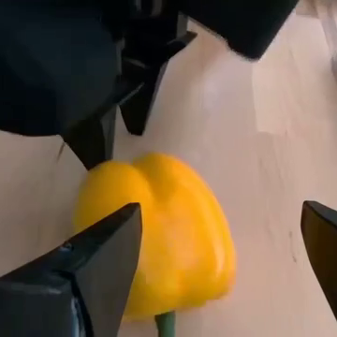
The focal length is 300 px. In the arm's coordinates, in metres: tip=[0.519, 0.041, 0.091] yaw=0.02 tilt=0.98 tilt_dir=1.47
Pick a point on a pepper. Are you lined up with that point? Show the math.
Pepper: at (158, 235)
Spot straight below the gripper: (202, 248)
Gap right in the image ≈ -0.020 m
Gap up in the image ≈ 0.003 m
Image right, in the arm's axes = (cos(yaw), sin(yaw)) = (cos(0.02), sin(0.02)) = (1.000, 0.020)
Image up, in the arm's axes = (-sin(yaw), cos(yaw)) = (-0.020, 1.000)
Move = gap right × image right + gap up × image up = -0.020 × (1.000, 0.020) + 0.003 × (-0.020, 1.000) = (-0.020, 0.003) m
Goal = tip + move = (0.519, 0.041) + (-0.020, 0.003) = (0.499, 0.044) m
Distance to move = √((-0.020)² + 0.003²) = 0.02022 m
Lined up (within 0.02 m)? 0.02022 ≥ 0.02, so no
